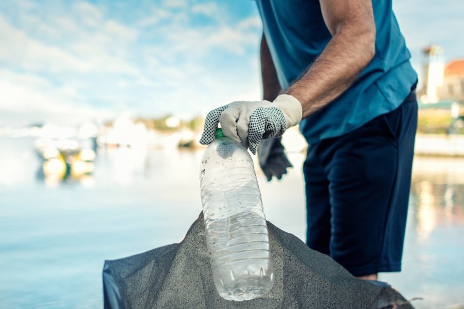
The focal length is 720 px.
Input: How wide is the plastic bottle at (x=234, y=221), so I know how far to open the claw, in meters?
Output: approx. 0.111 meters
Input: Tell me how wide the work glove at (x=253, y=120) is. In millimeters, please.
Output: approx. 93 millimeters
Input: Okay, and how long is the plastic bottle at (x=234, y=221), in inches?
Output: approx. 12.6 inches
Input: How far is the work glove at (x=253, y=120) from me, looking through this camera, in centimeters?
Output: approx. 125.9 centimeters
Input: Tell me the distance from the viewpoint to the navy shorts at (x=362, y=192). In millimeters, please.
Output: approx. 1616 millimeters
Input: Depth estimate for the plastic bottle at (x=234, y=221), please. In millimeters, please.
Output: approx. 1372 millimeters
